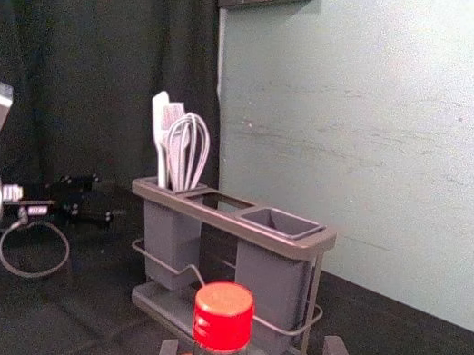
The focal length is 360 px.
The physical width of the red cap comes out to 2.8 cm.
